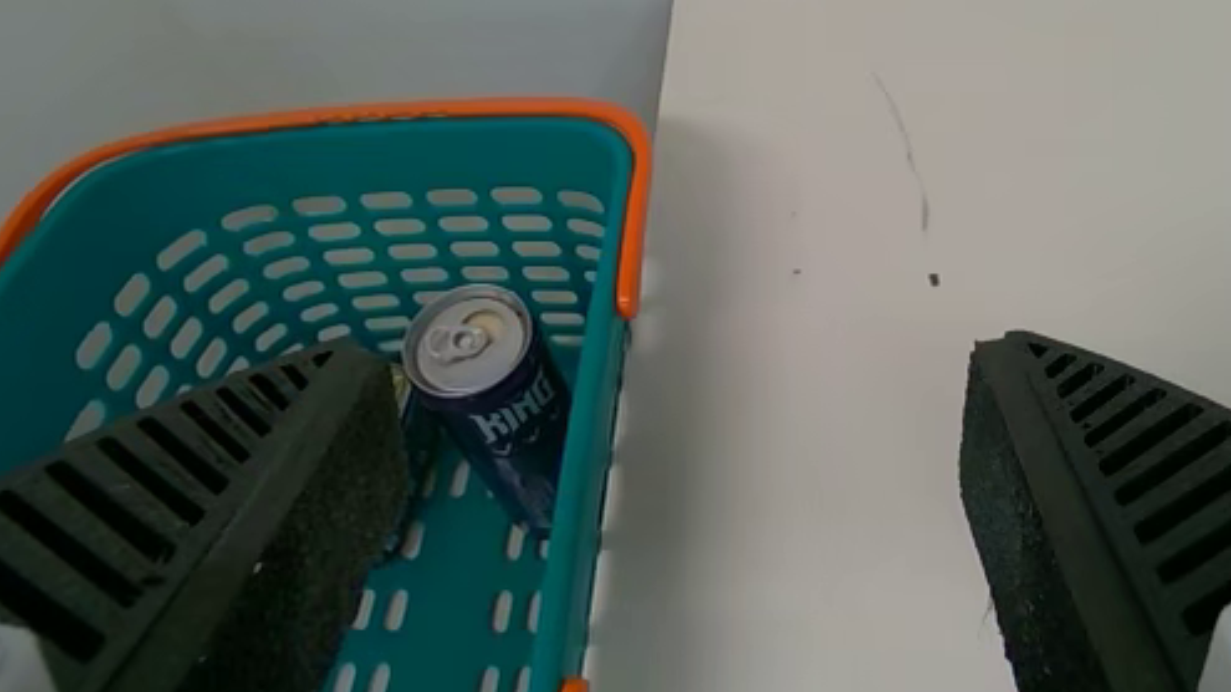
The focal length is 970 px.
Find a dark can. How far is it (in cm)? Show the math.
Position in the image: (503, 404)
Edges: (457, 444), (553, 364)
Apparent size = √((553 - 457)² + (444 - 364)²) = 125 px
True size ≈ 5.3 cm
Depth = focal length × true size / apparent size = 970 × 5.3 / 125 = 41.1 cm
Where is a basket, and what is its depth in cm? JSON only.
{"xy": [603, 441], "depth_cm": 34.1}
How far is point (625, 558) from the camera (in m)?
0.353
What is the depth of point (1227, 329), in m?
0.382
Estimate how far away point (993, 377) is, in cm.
11.0
